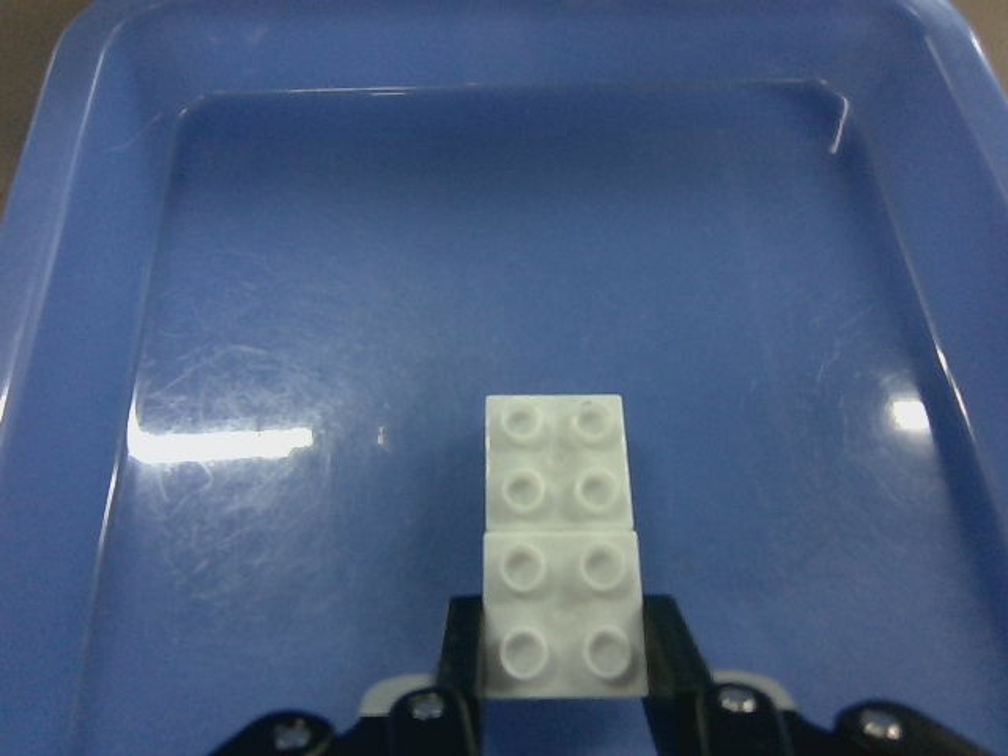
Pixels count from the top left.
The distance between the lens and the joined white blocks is 15.7cm.
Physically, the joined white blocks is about 6.2cm in length.
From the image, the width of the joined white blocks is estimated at 3.1cm.
